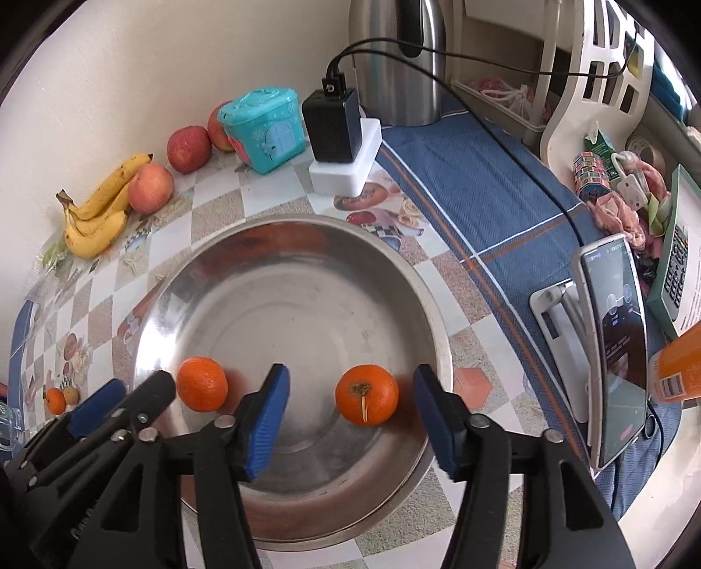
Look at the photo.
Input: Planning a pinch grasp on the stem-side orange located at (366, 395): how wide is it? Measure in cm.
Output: approx. 3.6 centimeters
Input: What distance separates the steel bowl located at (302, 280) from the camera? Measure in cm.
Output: approx. 20.7 centimeters
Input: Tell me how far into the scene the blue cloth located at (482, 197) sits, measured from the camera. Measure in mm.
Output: approx. 228 millimeters
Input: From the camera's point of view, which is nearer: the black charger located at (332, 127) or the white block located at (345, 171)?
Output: the black charger
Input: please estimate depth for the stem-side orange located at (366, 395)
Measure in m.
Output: approx. 0.137 meters
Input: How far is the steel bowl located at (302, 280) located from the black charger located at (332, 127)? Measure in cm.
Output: approx. 13.0 centimeters
